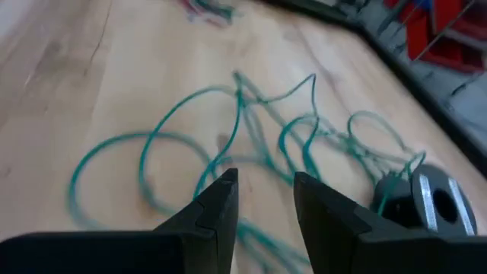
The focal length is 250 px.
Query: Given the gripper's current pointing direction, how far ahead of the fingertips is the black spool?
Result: 53 mm
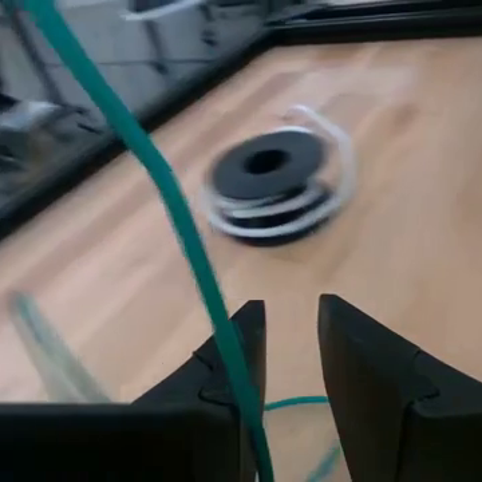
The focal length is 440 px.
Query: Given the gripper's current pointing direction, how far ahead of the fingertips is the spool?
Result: 126 mm
